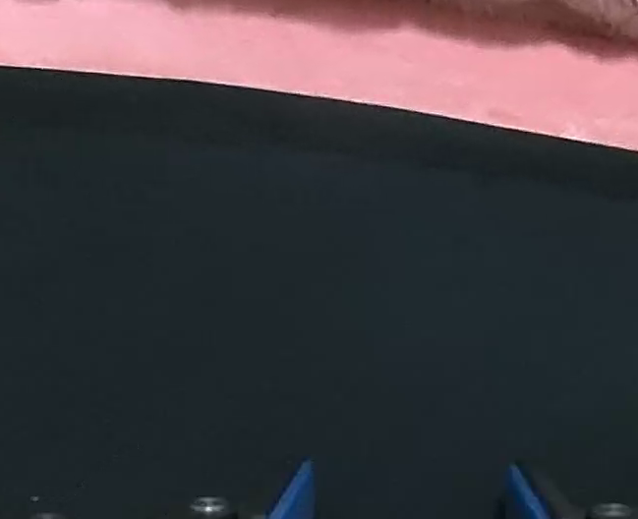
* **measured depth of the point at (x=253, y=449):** 17.7 cm
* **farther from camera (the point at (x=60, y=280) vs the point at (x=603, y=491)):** The point at (x=60, y=280)
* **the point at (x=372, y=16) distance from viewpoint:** 33.0 cm
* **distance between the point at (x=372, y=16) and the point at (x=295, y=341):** 18.8 cm
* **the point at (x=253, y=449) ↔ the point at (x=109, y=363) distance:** 4.8 cm
